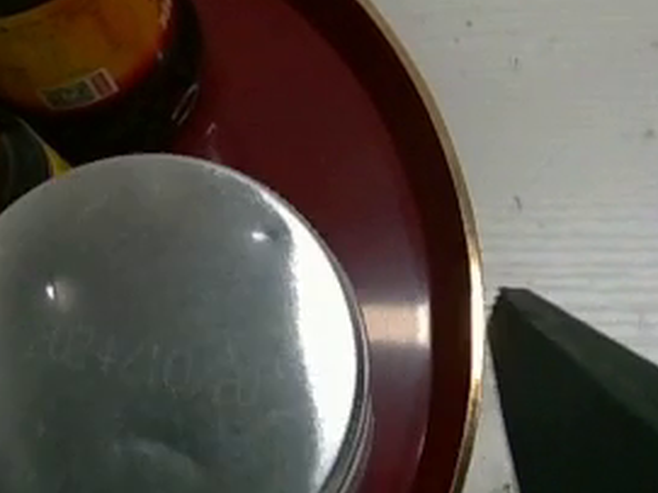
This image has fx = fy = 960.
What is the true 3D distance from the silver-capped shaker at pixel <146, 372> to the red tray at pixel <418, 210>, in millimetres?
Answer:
171
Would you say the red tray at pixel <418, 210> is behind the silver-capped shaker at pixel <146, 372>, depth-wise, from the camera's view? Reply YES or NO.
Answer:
YES
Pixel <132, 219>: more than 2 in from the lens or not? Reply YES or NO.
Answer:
YES
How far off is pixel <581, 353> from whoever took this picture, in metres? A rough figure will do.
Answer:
0.12
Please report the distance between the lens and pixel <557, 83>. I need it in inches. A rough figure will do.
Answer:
12
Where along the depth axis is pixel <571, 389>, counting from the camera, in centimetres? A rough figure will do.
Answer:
12
